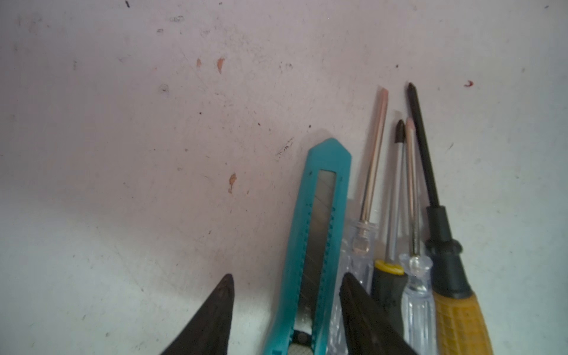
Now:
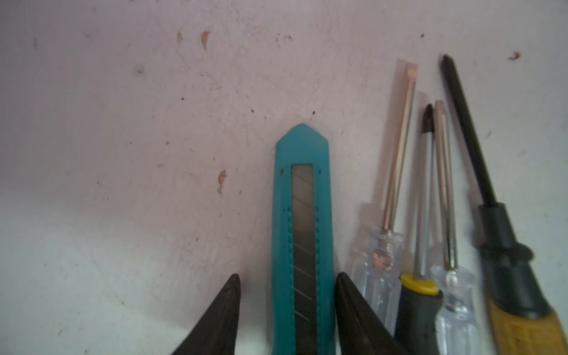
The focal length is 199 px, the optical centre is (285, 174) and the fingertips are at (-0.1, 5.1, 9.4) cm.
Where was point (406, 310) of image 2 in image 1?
[376, 288]
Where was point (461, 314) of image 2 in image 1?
[420, 292]
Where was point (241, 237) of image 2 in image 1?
[248, 230]
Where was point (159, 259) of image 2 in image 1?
[176, 250]
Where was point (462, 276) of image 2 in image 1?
[422, 260]
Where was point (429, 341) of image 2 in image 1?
[392, 313]
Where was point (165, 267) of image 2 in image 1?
[181, 257]
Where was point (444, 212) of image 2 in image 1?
[410, 209]
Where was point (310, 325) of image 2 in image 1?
[310, 306]
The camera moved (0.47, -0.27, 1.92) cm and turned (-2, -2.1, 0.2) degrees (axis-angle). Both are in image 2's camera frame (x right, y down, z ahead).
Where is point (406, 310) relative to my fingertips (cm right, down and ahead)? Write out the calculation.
In image 1: (376, 288)
Lens distortion: small
With the camera's turn undone = (376, 288) rotated by (2, 2.1, -0.2) degrees = (384, 281)
Shift in y = 281 - 310 = -29 px
Pixels from centre = 281 - 174 = 107 px
Depth = (focal length × move down - pixels from centre × move ahead) / shift = (199 × (-0.27) - 107 × 1.92) / (-29) = (-53.73 - 205.44) / (-29) = -259.17 / (-29) = 8.9 cm
Right of the camera ≈ 5.4 cm
Down from the camera ≈ 5.7 cm
From the fingertips = (right, down, depth) - fingertips = (5.4, 5.7, 8.9) - (-0.1, 5.1, 9.4) = (5.5, 0.6, -0.5) cm
Between the fingers? no
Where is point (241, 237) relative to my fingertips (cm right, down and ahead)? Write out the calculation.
In image 1: (248, 230)
Lens distortion: small
With the camera's turn undone = (248, 230) rotated by (2, 2.1, -0.2) degrees = (256, 222)
Shift in x = 256 - 241 = 15 px
Pixels from centre = 256 - 285 = -29 px
Depth = (focal length × move right - pixels from centre × move ahead) / shift = (199 × 0.47 - (-29) × 1.92) / 15 = (93.53 - (-55.68)) / 15 = 149.21 / 15 = 9.9 cm
Right of the camera ≈ -2.2 cm
Down from the camera ≈ 2.9 cm
From the fingertips = (right, down, depth) - fingertips = (-2.2, 2.9, 9.9) - (-0.1, 5.1, 9.4) = (-2.1, -2.2, 0.5) cm
Between the fingers? maybe
